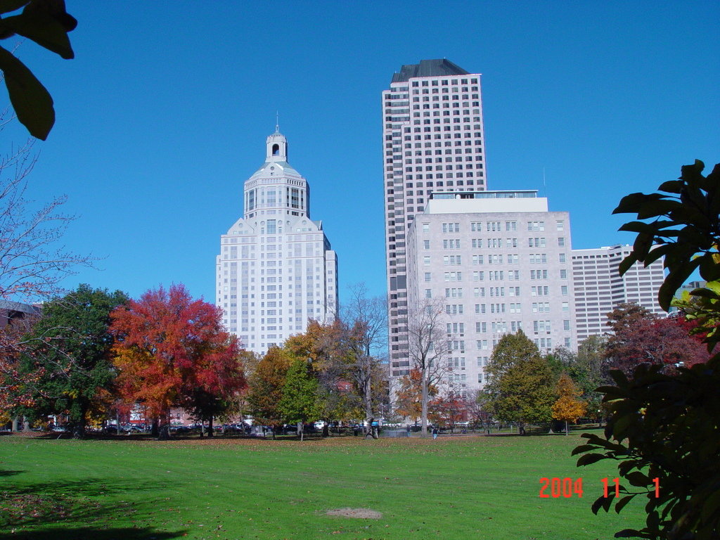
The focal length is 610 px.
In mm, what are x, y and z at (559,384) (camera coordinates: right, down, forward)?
(19162, 11051, 58562)

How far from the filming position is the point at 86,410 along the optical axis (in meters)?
51.4

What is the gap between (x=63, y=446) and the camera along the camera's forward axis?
36281mm

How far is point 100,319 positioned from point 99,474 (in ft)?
114

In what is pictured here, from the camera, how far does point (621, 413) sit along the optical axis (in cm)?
215

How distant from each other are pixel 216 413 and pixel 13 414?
1657cm

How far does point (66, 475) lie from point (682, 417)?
2072cm

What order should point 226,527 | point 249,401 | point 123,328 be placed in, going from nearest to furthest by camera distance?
1. point 226,527
2. point 123,328
3. point 249,401

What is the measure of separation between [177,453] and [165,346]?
659 inches

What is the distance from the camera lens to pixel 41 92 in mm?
1152

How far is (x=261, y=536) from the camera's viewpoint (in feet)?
34.6

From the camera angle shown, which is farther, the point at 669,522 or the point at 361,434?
the point at 361,434

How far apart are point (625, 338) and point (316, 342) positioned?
33787 millimetres

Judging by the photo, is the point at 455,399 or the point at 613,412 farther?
the point at 455,399

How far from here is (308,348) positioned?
60.8 m

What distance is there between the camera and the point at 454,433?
7044 centimetres

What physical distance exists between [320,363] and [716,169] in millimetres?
56338

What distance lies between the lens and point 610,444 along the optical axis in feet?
8.09

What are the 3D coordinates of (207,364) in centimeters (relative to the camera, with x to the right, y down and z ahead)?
(-1241, 767, 4944)

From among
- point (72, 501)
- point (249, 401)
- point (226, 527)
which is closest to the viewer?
point (226, 527)

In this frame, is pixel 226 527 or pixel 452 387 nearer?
pixel 226 527

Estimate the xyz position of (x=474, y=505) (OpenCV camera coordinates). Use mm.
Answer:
(2548, 5245, 13586)

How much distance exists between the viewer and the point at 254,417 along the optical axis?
57812 mm
